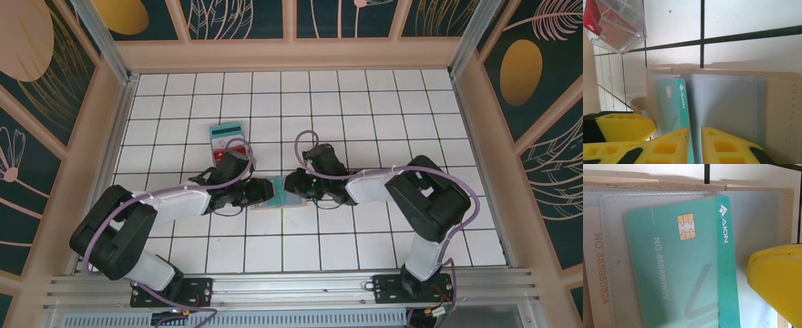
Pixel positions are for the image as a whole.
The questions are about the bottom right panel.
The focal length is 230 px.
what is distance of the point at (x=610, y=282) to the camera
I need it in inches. I'd say 3.5 inches.
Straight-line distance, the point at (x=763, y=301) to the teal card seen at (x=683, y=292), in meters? 0.069 meters or so.
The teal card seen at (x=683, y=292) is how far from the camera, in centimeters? Around 10.8 centimeters.
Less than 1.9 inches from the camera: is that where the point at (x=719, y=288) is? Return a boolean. false
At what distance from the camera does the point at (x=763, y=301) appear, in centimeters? Roughly 15.4 centimeters.
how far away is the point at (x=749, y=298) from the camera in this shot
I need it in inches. Looks like 5.7 inches.
